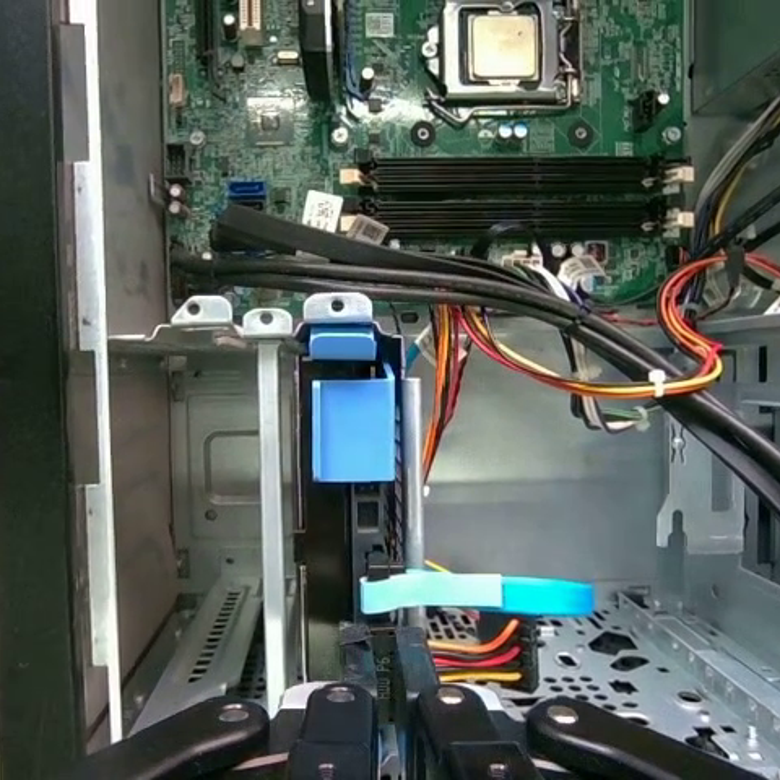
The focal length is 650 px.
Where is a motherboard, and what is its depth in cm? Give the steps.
Location: (439, 121)
Edge pixels: (166, 149), (683, 149)
Size in the image = 683 − 166 = 517 px
True size ≈ 24.4 cm
Distance = focal length × true size ÷ size in the image = 650 × 24.4 ÷ 517 = 30.7 cm
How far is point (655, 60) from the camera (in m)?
0.30
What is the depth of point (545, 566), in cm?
32.6
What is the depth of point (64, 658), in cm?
14.8
